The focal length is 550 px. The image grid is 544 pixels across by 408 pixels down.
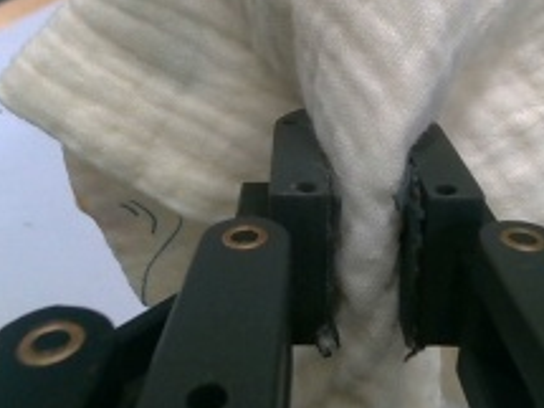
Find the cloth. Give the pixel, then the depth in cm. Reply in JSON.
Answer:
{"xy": [375, 95], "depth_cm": 8.9}

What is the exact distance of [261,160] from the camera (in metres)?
0.125

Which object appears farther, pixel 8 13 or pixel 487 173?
pixel 8 13

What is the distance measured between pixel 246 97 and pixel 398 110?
4.3 cm

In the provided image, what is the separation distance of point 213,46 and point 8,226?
0.206 m

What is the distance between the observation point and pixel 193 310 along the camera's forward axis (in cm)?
6.5

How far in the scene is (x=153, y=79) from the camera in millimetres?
125

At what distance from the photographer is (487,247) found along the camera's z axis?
0.240ft

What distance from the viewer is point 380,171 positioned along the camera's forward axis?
0.294 ft

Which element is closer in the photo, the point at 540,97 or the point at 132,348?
the point at 132,348

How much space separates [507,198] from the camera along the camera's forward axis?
0.127m

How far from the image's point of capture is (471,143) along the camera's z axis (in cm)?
12.7

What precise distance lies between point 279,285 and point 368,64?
1.63 inches

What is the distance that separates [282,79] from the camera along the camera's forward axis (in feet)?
0.380

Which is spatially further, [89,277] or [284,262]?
[89,277]

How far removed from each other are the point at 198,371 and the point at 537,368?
0.036m

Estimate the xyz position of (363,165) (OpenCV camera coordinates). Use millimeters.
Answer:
(15, -6, 90)

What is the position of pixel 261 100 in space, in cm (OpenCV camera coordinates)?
(-0.2, -2.3, 12.1)
